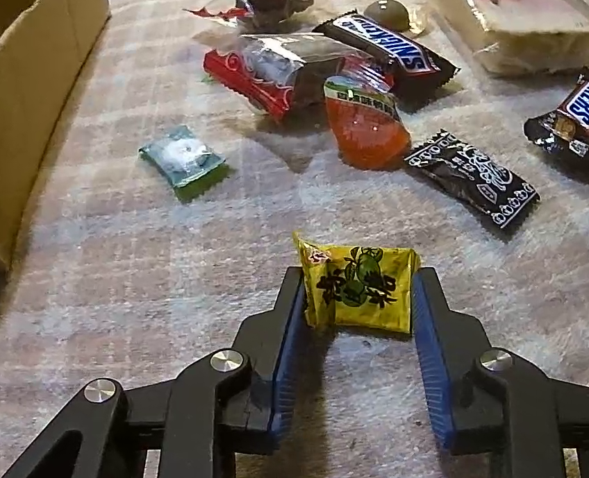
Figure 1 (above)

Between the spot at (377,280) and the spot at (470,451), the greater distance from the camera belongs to the spot at (377,280).
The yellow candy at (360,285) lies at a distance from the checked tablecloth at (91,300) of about 3.5in.
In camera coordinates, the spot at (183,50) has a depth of 9.4in.
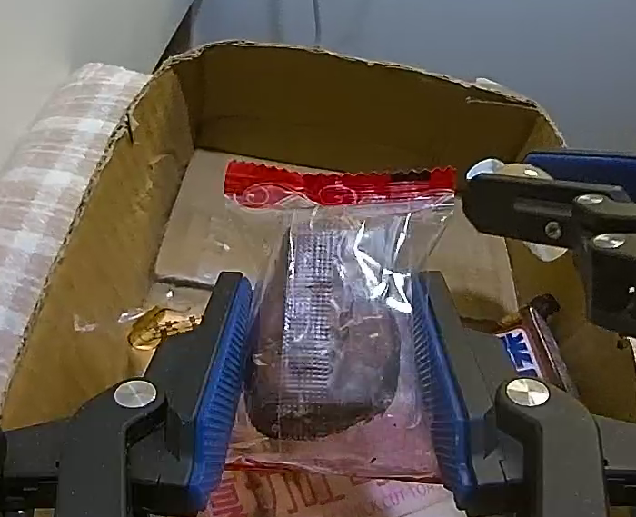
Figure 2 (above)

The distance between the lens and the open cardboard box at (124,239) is 7.6in.
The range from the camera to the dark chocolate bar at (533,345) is 7.3in.
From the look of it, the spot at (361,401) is 4.0in from the camera.
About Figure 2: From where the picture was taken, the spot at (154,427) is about 3.1in away.
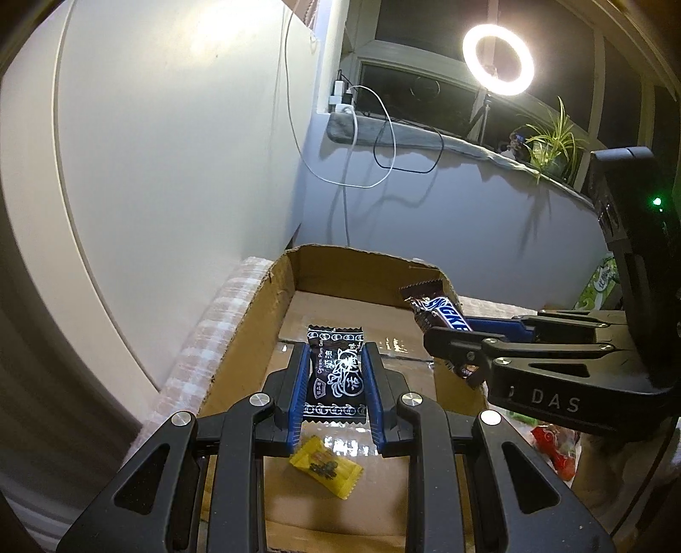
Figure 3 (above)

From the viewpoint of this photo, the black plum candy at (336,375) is 4.3in away.
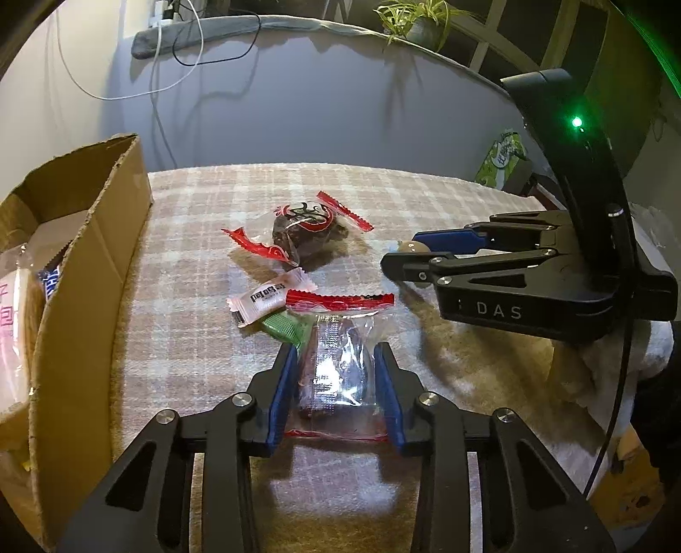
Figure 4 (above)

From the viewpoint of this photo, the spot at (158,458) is 1.8in away.
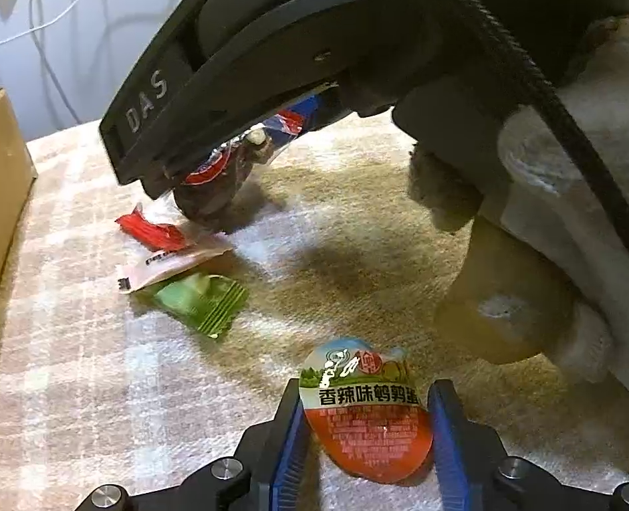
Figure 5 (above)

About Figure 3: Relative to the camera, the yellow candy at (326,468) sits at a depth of 5.6in.
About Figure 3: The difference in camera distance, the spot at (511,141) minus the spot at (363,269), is 29.0in.
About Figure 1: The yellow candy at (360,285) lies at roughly 4.8in from the camera.
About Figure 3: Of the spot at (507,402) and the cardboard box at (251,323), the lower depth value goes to the spot at (507,402).
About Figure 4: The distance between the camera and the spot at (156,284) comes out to 5.4in.
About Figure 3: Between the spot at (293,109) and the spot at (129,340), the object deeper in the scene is the spot at (293,109).
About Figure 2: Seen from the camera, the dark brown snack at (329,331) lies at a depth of 4.2in.
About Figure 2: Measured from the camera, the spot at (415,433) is 4.1in away.
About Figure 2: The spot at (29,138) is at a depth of 10.4in.
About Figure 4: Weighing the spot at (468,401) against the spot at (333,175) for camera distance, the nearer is the spot at (468,401).
